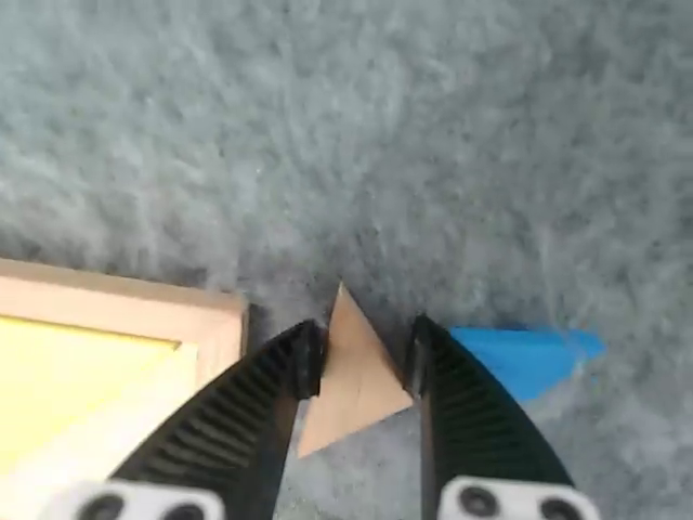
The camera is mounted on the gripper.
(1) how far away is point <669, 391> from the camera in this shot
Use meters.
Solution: Roughly 0.123 meters.
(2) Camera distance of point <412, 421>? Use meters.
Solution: Its depth is about 0.129 meters.
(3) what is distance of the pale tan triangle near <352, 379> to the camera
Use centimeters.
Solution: About 12.3 centimeters.
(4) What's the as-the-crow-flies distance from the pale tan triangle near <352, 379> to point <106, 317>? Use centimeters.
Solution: Somewhere around 6.0 centimeters.
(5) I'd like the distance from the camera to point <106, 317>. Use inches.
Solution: 4.4 inches.
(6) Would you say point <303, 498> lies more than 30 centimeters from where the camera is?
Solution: No
